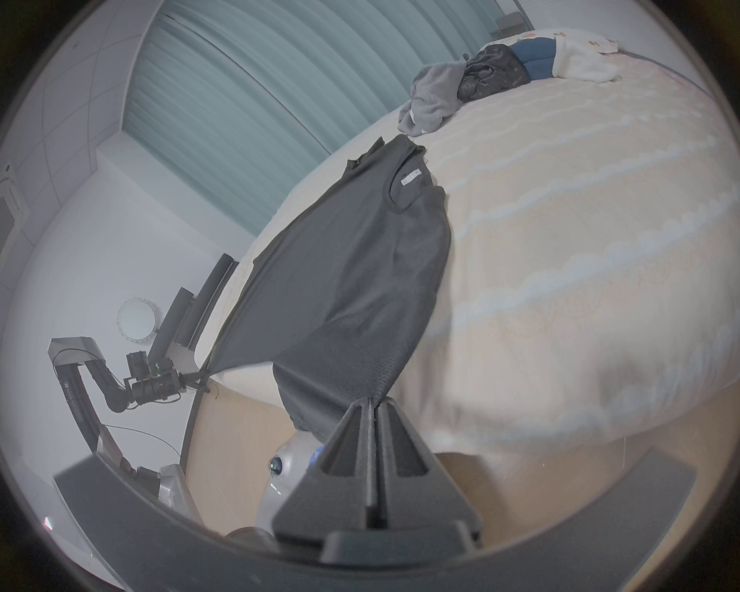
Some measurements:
### what depth is pixel (246,243) at
Reply in plain English.
That's 2.381 metres.

### Compare the depth of pixel (545,382) and pixel (409,212); which is closer to the camera? Reply in plain English.
Pixel (545,382) is closest.

### Are the camera and pixel (522,196) separated by more than 0.052 metres?
yes

